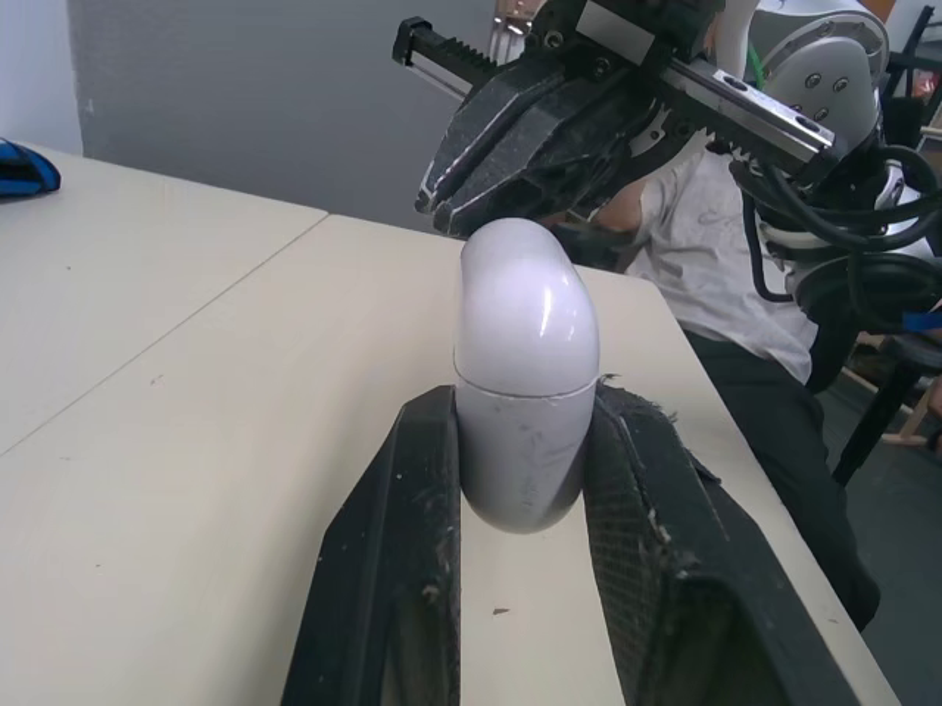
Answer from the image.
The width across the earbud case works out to 2 centimetres.
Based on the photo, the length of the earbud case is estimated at 5 centimetres.
